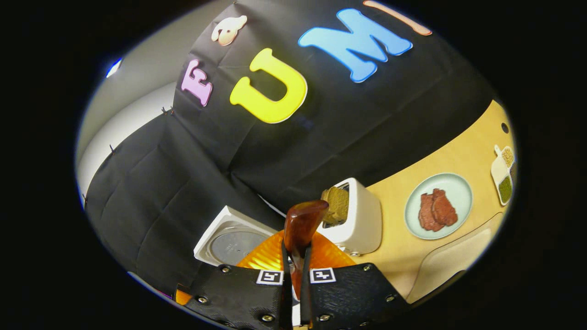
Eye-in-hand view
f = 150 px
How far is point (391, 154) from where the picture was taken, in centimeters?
47.7 centimeters
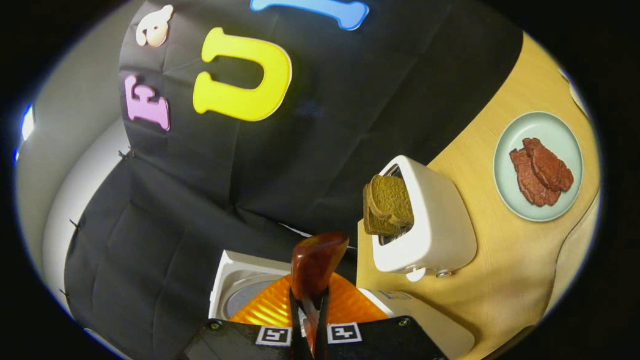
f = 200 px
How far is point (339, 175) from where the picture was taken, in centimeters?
60.9 centimeters
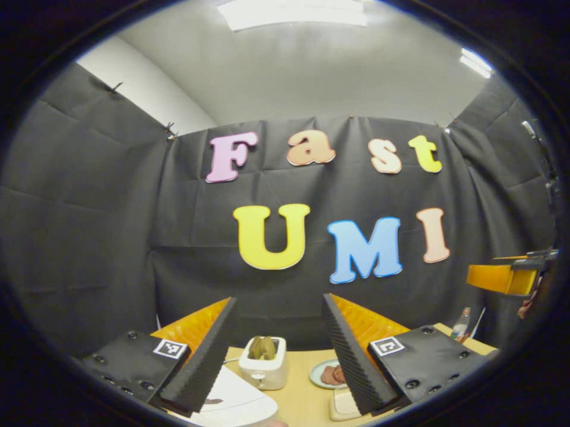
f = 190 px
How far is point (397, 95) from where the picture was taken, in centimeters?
169.1 centimeters
